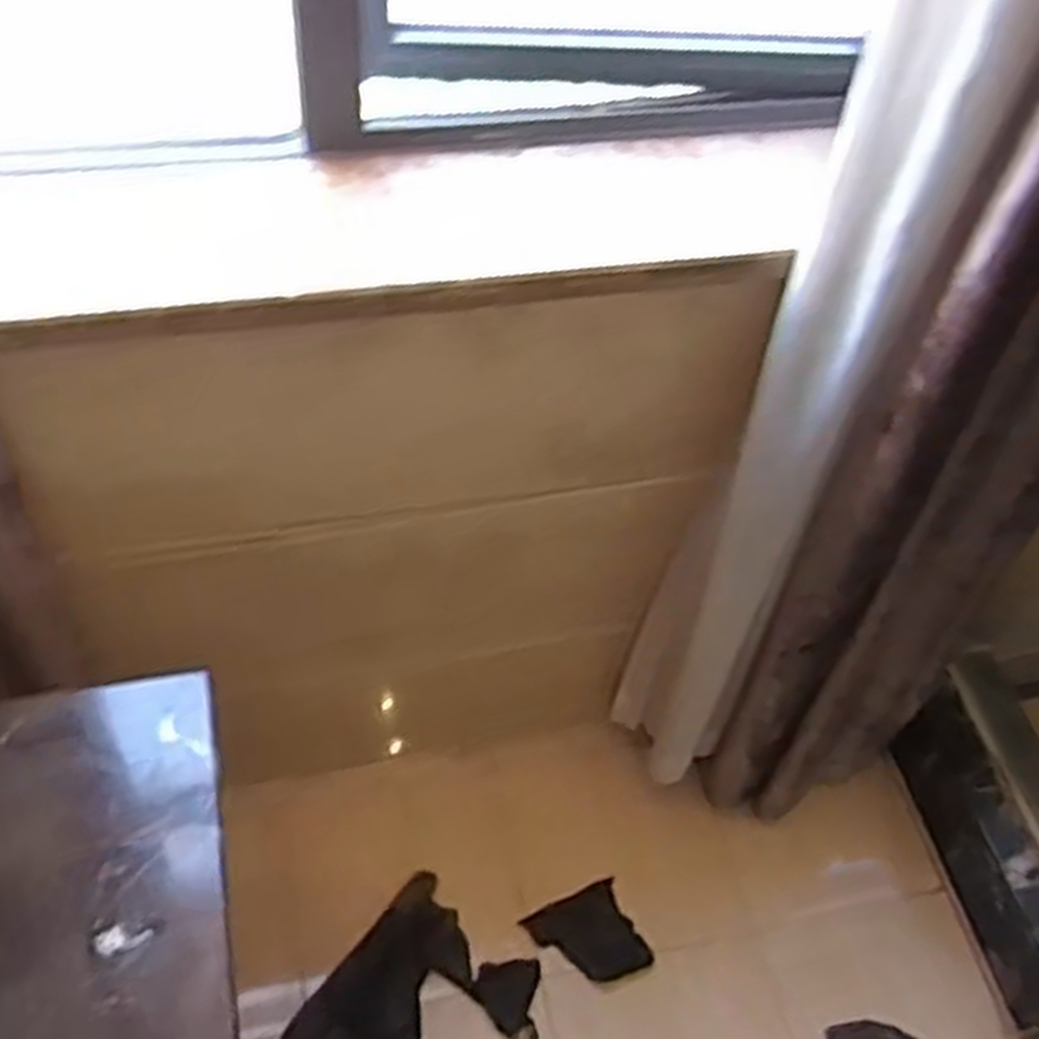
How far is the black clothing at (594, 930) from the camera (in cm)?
145.7
